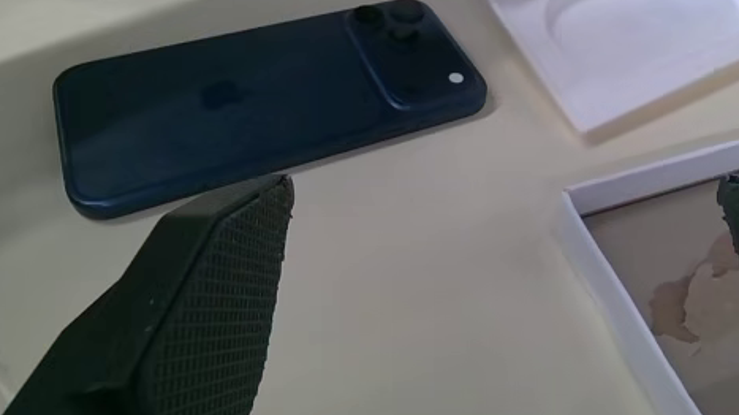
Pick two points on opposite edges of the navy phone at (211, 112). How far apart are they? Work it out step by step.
Physical size ≈ 15.7 cm
Edge pixels: (61, 150), (460, 50)
Size in the image = sqrt((460 - 61)^2 + (150 - 50)^2) = 411 px
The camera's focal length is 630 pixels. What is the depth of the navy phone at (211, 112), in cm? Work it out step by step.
Depth = focal length * physical size / size in the image = 630 * 15.7 / 411 = 24.1 cm
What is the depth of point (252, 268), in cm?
8.0
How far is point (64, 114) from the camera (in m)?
0.23
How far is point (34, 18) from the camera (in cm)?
27.6
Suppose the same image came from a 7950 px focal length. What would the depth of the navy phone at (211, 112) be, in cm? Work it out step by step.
Depth = focal length * physical size / size in the image = 7950 * 15.7 / 411 = 303.7 cm
